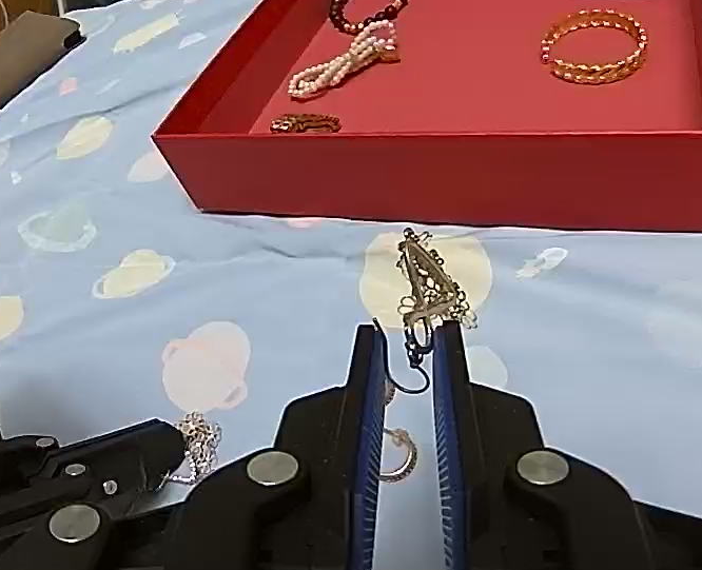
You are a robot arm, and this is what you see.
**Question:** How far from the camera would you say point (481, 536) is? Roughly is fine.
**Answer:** The depth is 72 mm.

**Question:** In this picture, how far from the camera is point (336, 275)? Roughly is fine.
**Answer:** It's 263 mm away.

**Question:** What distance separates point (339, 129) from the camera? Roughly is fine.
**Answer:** 321 mm or so.

